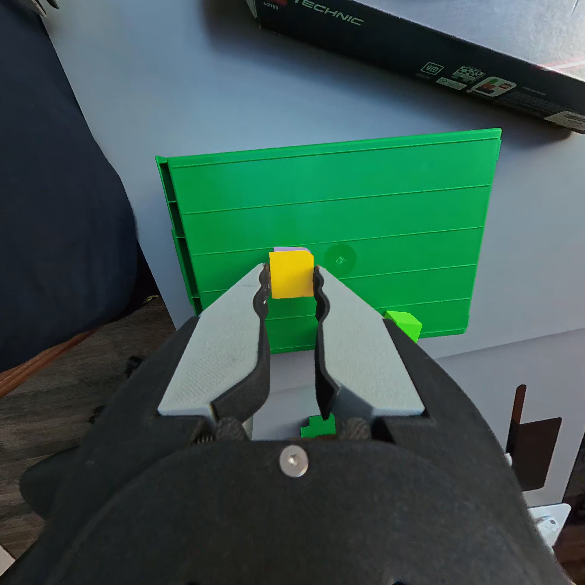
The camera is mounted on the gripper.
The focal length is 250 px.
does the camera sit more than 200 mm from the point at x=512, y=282 yes
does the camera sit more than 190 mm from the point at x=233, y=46 yes
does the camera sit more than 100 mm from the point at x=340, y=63 yes
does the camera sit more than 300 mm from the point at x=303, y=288 no
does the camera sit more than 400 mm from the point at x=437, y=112 no
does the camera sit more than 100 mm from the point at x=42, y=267 yes
